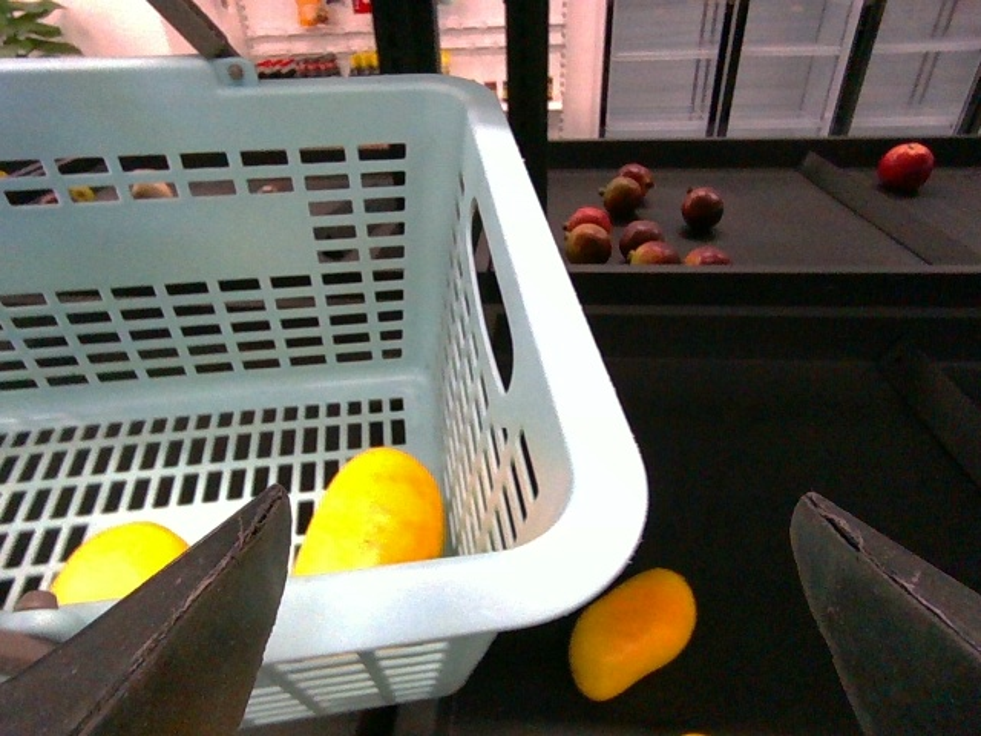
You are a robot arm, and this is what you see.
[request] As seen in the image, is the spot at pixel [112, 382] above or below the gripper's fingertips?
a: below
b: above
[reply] b
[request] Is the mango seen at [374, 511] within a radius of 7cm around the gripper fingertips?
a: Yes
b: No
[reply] b
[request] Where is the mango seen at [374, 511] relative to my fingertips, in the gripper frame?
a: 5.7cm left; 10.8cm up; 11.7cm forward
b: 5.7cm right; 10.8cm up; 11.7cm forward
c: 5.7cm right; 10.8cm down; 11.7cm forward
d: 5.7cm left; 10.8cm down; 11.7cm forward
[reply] d
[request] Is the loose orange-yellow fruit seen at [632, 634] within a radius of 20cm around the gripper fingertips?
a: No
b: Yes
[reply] a
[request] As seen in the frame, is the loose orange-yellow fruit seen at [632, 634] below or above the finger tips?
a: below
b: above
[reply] a
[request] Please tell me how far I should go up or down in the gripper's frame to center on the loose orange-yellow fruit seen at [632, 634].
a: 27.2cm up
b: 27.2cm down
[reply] b
